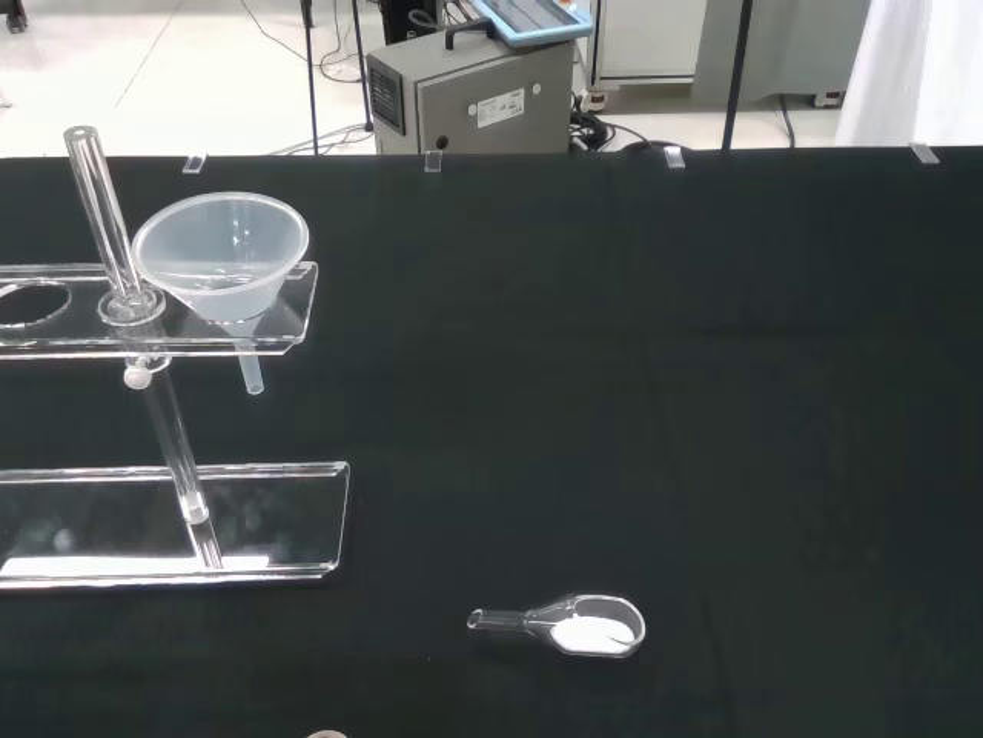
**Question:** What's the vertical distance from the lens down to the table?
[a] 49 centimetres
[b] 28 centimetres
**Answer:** a

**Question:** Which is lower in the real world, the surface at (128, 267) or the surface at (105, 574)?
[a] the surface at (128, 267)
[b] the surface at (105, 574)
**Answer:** b

